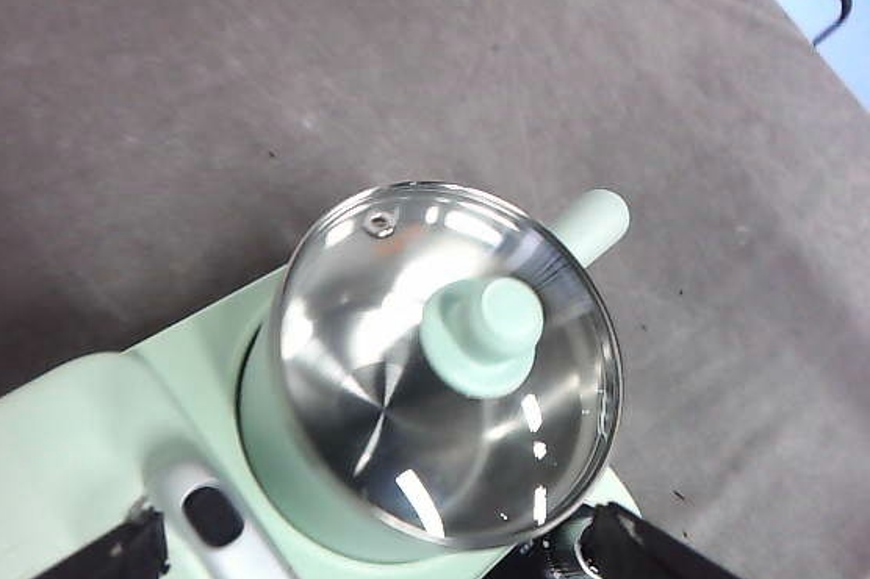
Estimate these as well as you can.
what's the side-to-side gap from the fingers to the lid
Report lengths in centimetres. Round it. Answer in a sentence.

I'd say 2 centimeters right.

